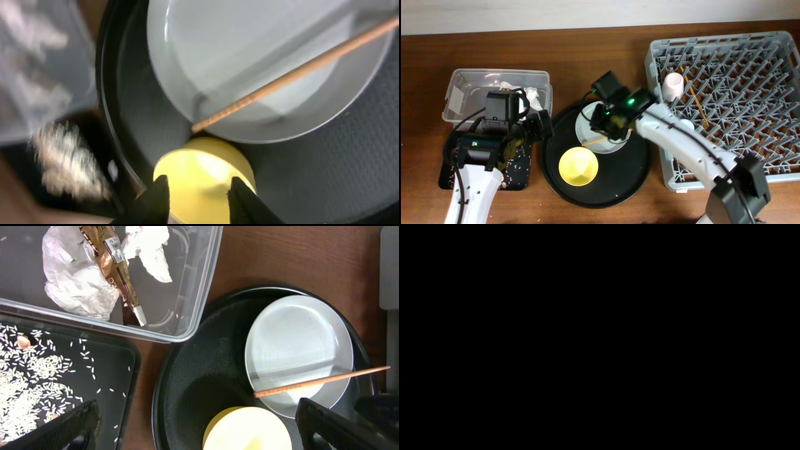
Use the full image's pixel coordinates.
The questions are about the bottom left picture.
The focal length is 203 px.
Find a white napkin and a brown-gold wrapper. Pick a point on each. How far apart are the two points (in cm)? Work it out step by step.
White napkin: at (150, 251), depth ≈ 26.1 cm
Brown-gold wrapper: at (115, 263), depth ≈ 23.8 cm
Difference across the image ≈ 4.3 cm
Depth difference = 26.1 - 23.8 = 2.3 cm
Straight-line distance = √(difference across the image² + depth difference²) = √(4.3² + 2.3²) = 4.9 cm
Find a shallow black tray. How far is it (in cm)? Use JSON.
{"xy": [119, 369], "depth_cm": 27.0}
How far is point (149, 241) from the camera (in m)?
0.26
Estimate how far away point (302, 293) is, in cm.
31.7
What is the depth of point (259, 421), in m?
0.26
